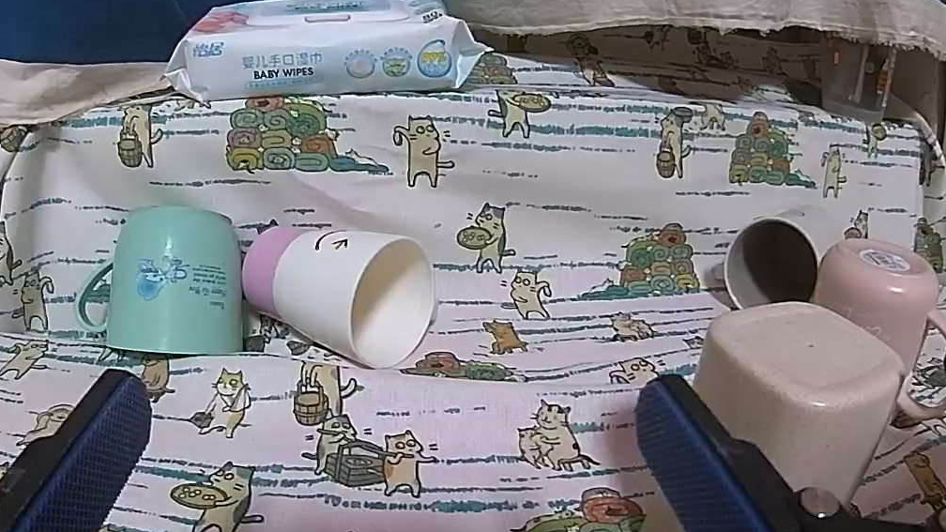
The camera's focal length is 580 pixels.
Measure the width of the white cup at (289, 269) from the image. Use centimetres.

6.8 cm

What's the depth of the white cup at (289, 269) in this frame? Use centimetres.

33.8 cm

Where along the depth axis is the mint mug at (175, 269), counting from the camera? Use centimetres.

32.1 cm

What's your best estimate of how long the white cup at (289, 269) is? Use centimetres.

12.2 cm

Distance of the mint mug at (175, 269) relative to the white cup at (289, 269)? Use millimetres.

69 mm

